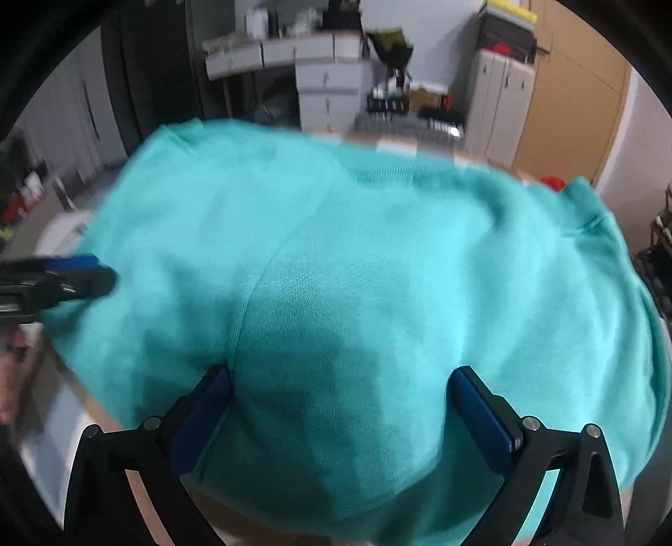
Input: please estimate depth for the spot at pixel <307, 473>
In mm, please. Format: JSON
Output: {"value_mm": 80}
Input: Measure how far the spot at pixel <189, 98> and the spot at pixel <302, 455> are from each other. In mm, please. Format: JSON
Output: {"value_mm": 1569}
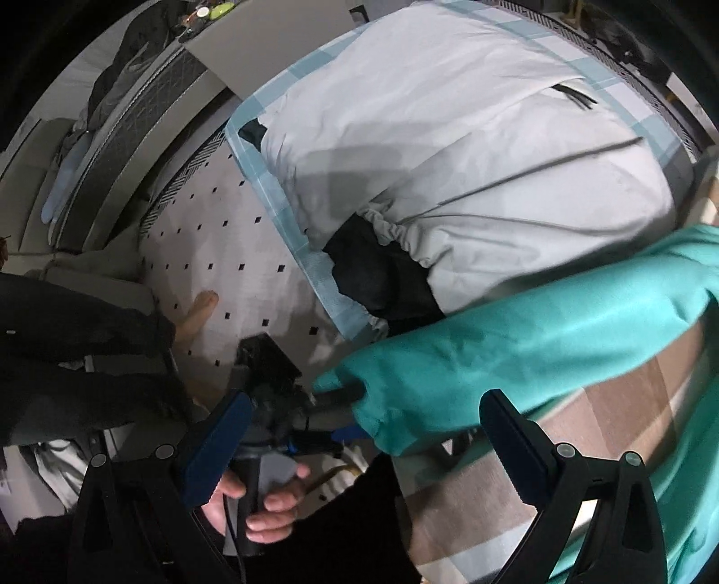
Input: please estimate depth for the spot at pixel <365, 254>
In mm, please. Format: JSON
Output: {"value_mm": 199}
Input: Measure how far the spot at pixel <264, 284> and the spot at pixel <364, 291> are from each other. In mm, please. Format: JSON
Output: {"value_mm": 558}
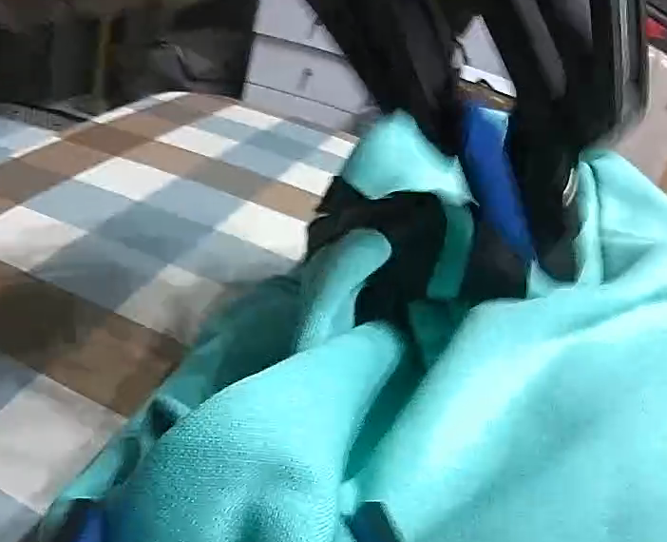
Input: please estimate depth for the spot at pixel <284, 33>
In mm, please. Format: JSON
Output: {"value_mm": 1391}
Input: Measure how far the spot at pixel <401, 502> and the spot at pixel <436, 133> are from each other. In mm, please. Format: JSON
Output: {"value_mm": 96}
